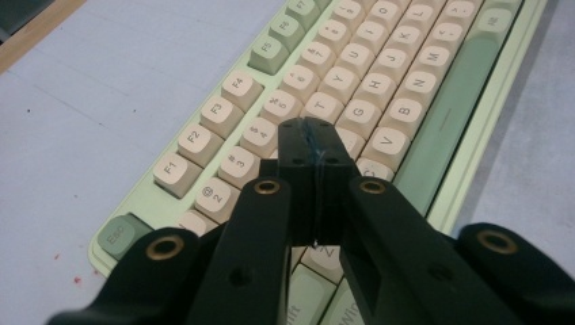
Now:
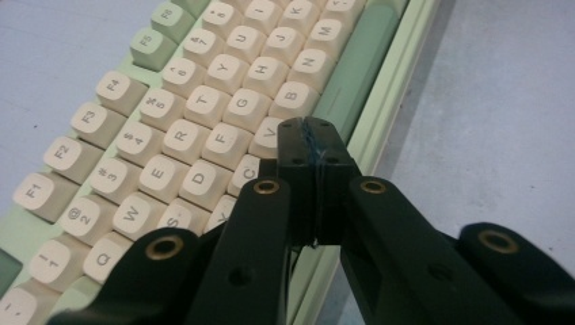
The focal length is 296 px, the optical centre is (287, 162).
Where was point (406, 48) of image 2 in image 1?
[505, 79]
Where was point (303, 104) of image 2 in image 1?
[416, 119]
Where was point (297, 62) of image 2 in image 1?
[408, 82]
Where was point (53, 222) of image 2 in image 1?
[180, 198]
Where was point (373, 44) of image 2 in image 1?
[479, 73]
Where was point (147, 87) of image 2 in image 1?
[262, 88]
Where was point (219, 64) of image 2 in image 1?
[334, 75]
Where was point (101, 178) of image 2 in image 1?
[230, 163]
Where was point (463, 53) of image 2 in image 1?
[550, 88]
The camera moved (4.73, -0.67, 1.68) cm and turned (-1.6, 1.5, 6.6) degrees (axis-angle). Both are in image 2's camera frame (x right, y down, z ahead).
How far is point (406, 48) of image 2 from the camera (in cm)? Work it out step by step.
In image 1: (505, 79)
Lens distortion: small
Corrected for the turn = (505, 79) rotated by (1.6, -1.5, -6.6) degrees = (484, 48)
Disparity in x = 484 − 406 = 78 px
Pixels from centre = 484 − 287 = 197 px
Depth = (focal length × move right − pixels from centre × move ahead) / disparity = (296 × 4.73 − 197 × 1.68) / 78 = (1400.08 − 330.96) / 78 = 1069.12 / 78 = 13.7 cm
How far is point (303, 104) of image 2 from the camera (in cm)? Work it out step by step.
In image 1: (416, 119)
Lens distortion: small
Corrected for the turn = (416, 119) rotated by (1.6, -1.5, -6.6) degrees = (401, 97)
Disparity in x = 401 − 303 = 98 px
Pixels from centre = 401 − 287 = 114 px
Depth = (focal length × move right − pixels from centre × move ahead) / disparity = (296 × 4.73 − 114 × 1.68) / 98 = (1400.08 − 191.52) / 98 = 1208.56 / 98 = 12.3 cm
